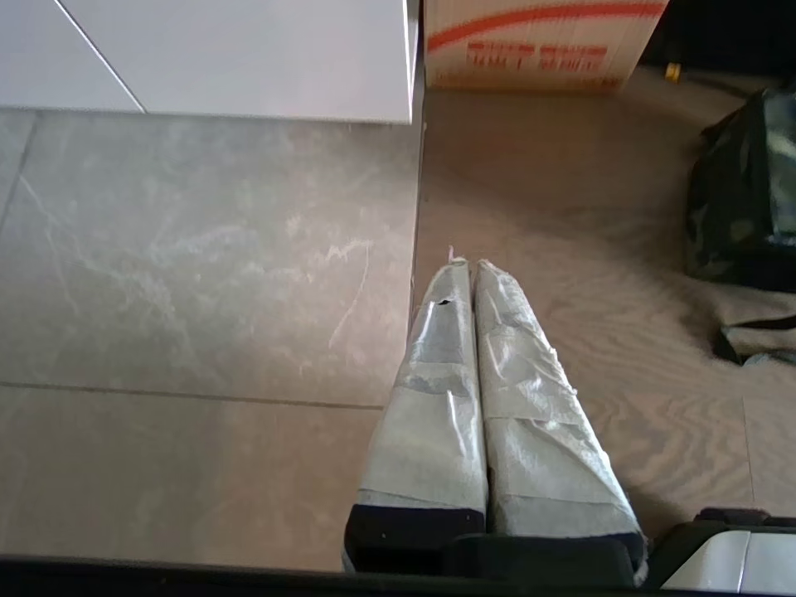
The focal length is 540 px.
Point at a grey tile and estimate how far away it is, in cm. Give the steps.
Location: (199, 274)
Edges: (1, 241), (409, 267)
Span in pixels = sqrt((409 - 1)**2 + (267 - 241)**2) = 409 px
True span ~ 60.8 cm
Depth = focal length * true span / span in pixels = 540 * 60.8 / 409 = 80.3 cm
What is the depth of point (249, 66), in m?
0.615
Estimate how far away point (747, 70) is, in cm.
83.2
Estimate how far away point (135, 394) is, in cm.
70.7
